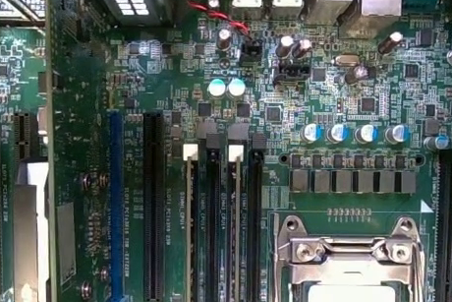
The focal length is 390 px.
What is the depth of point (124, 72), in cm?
18.8
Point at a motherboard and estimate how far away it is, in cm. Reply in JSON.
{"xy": [89, 102], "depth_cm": 15.1}
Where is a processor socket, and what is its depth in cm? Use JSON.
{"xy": [349, 290], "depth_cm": 18.5}
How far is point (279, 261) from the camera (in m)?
0.188
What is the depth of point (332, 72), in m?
0.186
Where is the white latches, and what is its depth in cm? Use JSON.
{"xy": [191, 151], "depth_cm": 17.0}
